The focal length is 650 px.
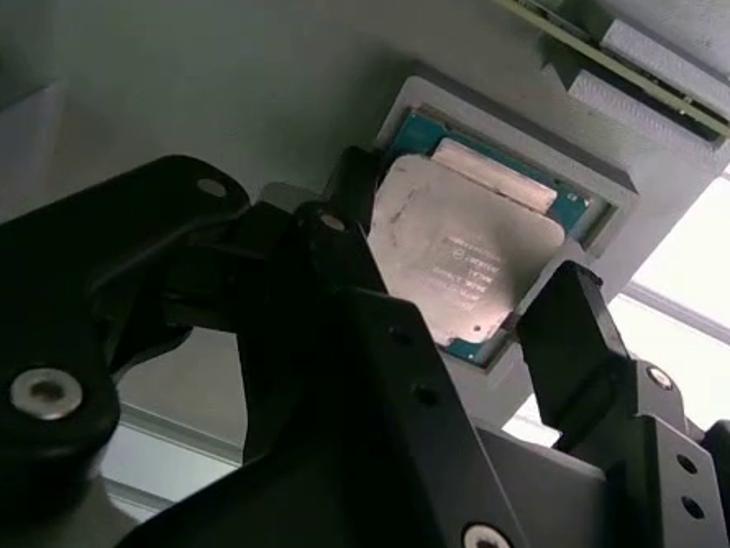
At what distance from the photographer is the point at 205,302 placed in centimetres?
10.7

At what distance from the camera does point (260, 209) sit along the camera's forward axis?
119 mm

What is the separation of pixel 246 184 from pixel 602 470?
104mm

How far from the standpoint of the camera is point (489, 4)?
131mm

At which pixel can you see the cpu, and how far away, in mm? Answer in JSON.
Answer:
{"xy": [453, 248], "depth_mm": 147}

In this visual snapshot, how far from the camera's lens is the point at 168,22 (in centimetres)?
14.1

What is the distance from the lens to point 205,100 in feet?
0.490

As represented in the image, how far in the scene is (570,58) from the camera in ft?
0.399

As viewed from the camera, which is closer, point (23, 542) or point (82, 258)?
point (23, 542)

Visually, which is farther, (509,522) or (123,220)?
(123,220)

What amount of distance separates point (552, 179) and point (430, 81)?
3.4 centimetres

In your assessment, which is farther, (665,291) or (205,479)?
(205,479)

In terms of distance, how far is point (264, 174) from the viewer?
158mm

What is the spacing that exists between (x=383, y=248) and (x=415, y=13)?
51 mm

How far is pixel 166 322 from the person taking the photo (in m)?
0.103

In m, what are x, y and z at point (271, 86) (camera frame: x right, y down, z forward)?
(-0.021, -0.042, 0.146)

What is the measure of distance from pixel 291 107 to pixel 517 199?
2.16 inches

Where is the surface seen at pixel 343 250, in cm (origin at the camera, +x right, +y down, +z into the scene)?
(-0.3, -0.4, 10.9)
